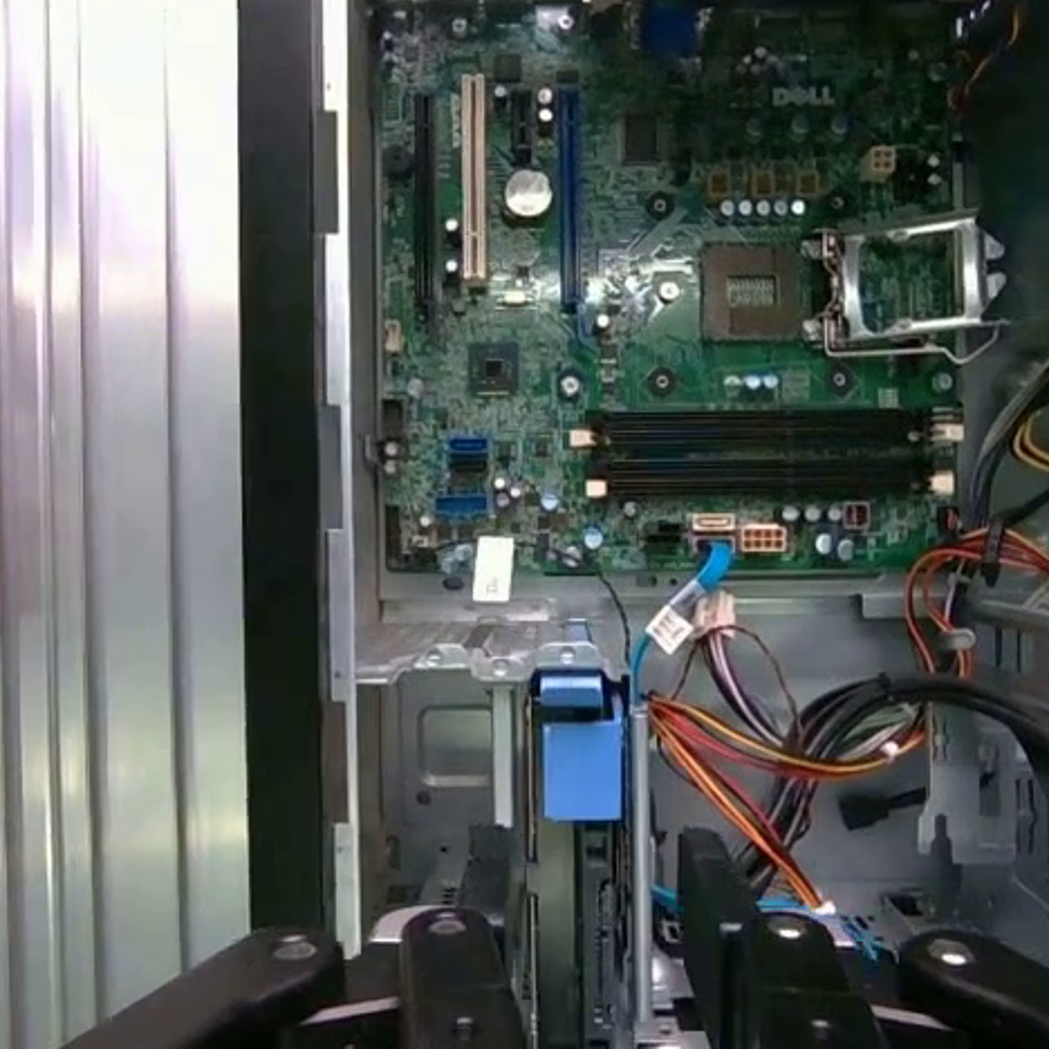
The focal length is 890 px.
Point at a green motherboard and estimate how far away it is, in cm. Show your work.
Position in the image: (608, 187)
Endpoints: (666, 571), (668, 30)
Size in pixels = √((668 - 666)² + (571 - 30)²) = 541 px
Physical size ≈ 22.8 cm
Distance = focal length · physical size / size in pixels = 890 · 22.8 / 541 = 37.5 cm
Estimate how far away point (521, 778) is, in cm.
24.3
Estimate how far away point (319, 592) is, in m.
0.224
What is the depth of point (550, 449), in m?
0.377
